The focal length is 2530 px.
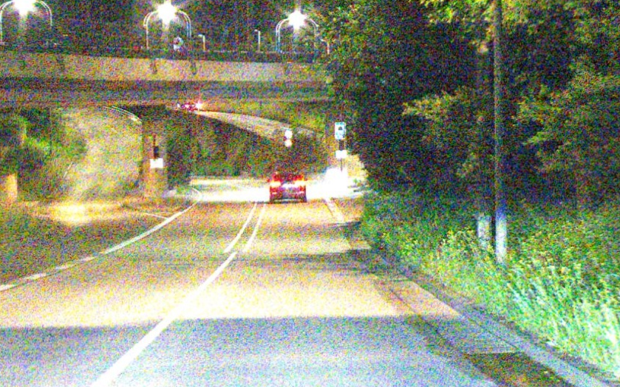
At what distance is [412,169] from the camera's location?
214ft

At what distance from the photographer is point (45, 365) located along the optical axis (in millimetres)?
23102

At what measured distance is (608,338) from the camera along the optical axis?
20.4 meters

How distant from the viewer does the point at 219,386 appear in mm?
20256

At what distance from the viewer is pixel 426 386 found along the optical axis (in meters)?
20.7

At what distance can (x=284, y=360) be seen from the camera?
943 inches

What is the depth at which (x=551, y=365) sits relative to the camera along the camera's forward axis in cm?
2285

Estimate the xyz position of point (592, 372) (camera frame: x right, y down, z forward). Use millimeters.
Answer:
(2243, 1415, 20087)

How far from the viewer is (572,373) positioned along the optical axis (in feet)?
70.1

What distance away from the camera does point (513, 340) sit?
88.0 feet

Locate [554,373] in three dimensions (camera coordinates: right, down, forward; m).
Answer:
(2.13, 1.56, 22.02)
